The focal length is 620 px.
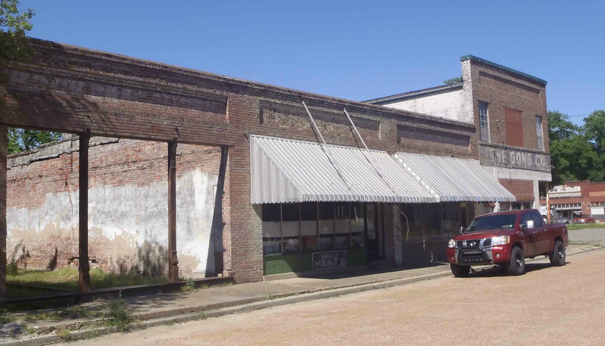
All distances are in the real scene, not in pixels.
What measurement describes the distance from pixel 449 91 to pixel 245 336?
20.7 meters

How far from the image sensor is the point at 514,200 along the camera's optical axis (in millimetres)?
25037

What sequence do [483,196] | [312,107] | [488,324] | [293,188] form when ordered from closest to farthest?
[488,324], [293,188], [312,107], [483,196]

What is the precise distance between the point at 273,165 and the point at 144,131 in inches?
142

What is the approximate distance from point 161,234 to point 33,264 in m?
7.44

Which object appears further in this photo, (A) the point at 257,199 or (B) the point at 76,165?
(B) the point at 76,165

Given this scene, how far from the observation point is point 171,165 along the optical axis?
49.1 ft

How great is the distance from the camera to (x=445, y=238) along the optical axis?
24.6m

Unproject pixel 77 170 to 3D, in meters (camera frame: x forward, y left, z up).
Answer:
(21.42, 7.92, 0.08)

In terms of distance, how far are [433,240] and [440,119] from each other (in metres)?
4.81

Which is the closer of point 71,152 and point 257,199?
point 257,199

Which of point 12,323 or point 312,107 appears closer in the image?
point 12,323

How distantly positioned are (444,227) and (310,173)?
973 centimetres

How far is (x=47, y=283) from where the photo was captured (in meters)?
16.7

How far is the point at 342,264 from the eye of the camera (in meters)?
19.8

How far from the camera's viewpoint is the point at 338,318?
435 inches

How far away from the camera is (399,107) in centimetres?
2991

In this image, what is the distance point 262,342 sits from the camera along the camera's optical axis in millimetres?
9010

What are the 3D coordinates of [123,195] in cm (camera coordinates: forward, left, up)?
(1920, 564, -72)

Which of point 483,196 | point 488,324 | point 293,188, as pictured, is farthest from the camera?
point 483,196

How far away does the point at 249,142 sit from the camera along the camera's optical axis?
55.5 ft

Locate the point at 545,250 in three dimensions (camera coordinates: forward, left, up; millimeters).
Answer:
(19313, -7443, -2382)

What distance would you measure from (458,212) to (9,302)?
60.7ft
